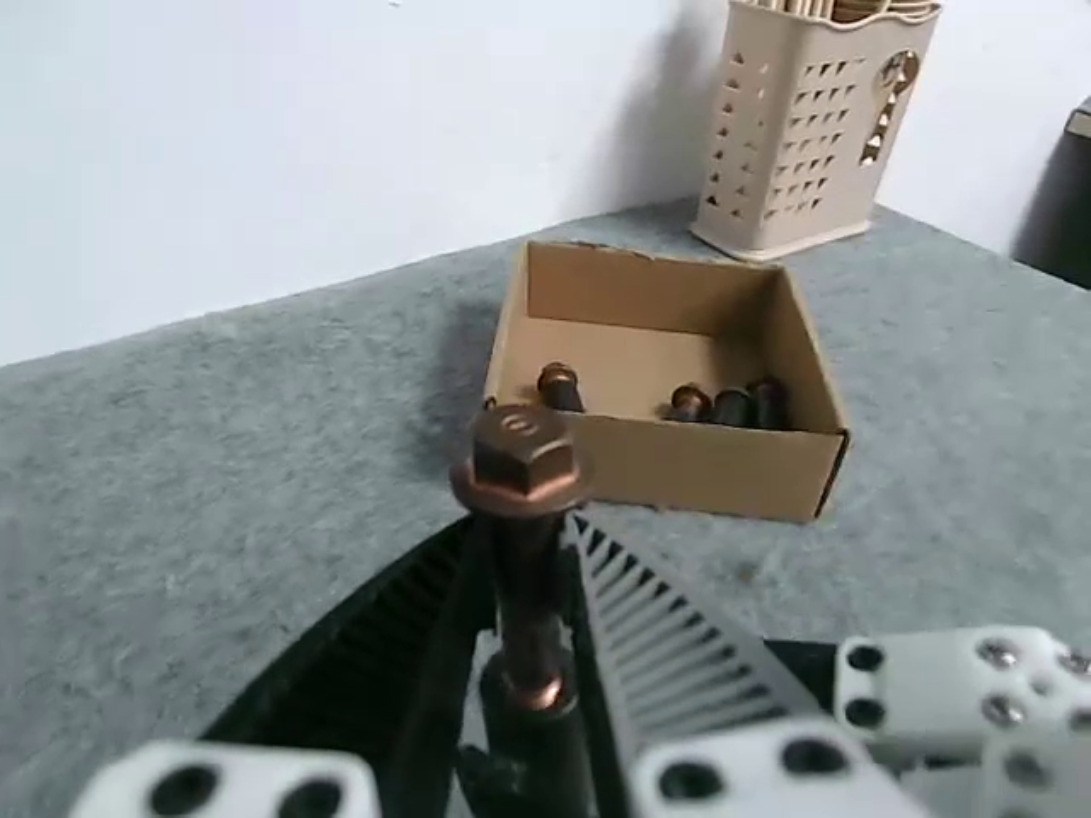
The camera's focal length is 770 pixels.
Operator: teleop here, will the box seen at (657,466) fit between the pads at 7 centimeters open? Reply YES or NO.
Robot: NO
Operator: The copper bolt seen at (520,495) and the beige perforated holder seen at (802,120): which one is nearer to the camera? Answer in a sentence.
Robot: In this photo, of the copper bolt seen at (520,495) and the beige perforated holder seen at (802,120), the one closer to the camera is the copper bolt.
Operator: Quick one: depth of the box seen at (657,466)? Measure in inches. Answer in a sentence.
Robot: Relative to the camera, the box seen at (657,466) sits at a depth of 12.9 inches.
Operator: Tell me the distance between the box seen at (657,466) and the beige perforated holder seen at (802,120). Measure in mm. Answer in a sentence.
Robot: The direct distance between the box seen at (657,466) and the beige perforated holder seen at (802,120) works out to 270 millimeters.
